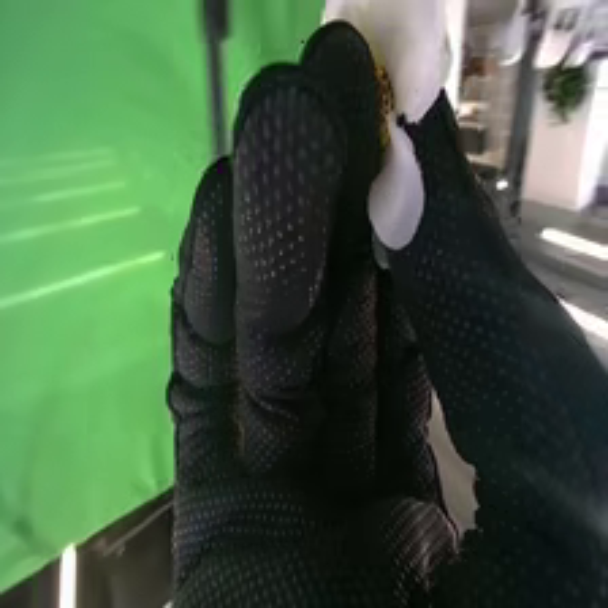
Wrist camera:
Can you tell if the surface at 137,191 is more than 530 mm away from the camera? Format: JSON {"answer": true}
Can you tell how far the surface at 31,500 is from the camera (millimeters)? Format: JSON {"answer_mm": 1060}
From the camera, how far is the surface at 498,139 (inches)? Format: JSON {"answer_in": 158.7}
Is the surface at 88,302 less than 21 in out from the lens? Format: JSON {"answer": false}
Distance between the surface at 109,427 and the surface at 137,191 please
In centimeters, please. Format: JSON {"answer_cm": 53.0}
